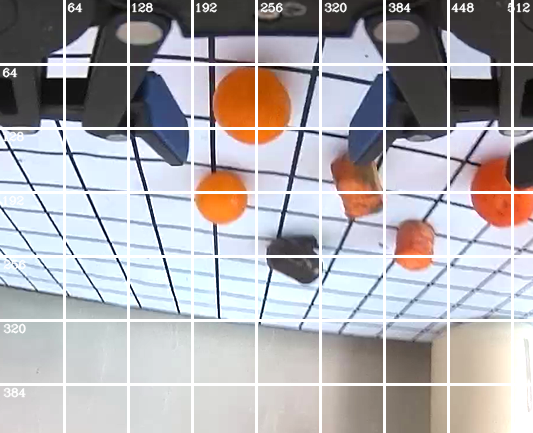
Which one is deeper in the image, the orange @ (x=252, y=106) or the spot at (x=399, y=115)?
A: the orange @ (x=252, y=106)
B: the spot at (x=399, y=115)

A: the orange @ (x=252, y=106)

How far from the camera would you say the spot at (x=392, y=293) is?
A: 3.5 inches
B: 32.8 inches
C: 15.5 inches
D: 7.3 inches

C: 15.5 inches

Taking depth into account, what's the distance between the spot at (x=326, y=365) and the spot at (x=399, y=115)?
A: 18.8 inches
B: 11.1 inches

A: 18.8 inches

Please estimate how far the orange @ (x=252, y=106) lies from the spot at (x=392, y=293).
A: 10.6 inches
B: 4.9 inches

A: 10.6 inches

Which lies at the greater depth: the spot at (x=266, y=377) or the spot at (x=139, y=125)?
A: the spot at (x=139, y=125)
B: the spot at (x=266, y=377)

B: the spot at (x=266, y=377)

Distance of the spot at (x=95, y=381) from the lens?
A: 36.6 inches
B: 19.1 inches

B: 19.1 inches

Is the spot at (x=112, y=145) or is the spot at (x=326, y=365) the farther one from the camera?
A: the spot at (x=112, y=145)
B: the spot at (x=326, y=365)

B: the spot at (x=326, y=365)

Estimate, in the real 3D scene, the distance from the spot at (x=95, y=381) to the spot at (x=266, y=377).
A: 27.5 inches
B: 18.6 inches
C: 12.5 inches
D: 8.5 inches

D: 8.5 inches

